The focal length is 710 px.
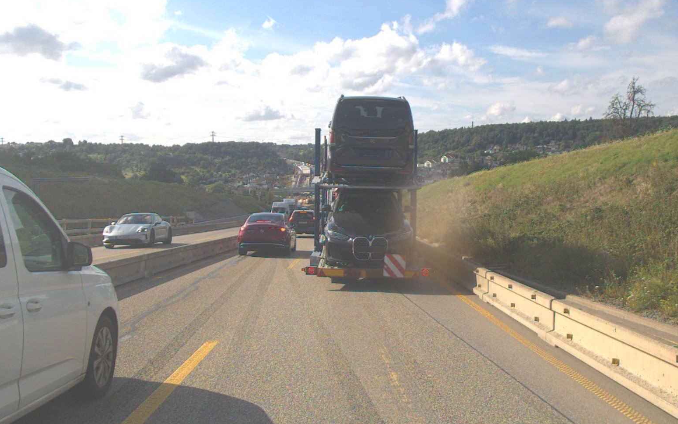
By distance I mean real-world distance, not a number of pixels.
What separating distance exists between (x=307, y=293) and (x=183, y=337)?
503cm

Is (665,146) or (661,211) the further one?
(665,146)

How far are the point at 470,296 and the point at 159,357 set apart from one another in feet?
23.2

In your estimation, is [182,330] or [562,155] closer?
[182,330]

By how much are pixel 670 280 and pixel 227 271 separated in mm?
10824

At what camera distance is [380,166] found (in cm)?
1450

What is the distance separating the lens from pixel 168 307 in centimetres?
1144

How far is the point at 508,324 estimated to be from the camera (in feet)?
32.4

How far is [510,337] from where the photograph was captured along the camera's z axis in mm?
8808

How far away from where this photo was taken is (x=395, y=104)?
14432mm

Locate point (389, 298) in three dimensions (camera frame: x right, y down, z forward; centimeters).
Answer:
(91, 150, 1283)

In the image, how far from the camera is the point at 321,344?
8.30 metres

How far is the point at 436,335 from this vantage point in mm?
8936

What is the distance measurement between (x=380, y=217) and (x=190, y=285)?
163 inches

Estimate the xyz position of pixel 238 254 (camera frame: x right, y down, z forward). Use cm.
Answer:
(-355, 144, 2503)

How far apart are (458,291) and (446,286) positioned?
2.90ft

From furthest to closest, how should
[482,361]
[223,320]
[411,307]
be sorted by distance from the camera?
[411,307]
[223,320]
[482,361]

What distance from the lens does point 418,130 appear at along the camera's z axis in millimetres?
14549

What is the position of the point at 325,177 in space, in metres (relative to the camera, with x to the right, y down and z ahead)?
(-0.31, -0.73, 16.07)

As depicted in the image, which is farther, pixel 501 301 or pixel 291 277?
pixel 291 277

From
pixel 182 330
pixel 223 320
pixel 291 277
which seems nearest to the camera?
pixel 182 330

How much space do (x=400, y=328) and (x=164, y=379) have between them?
3.87 meters

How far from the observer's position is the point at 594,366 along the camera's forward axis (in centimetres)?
712
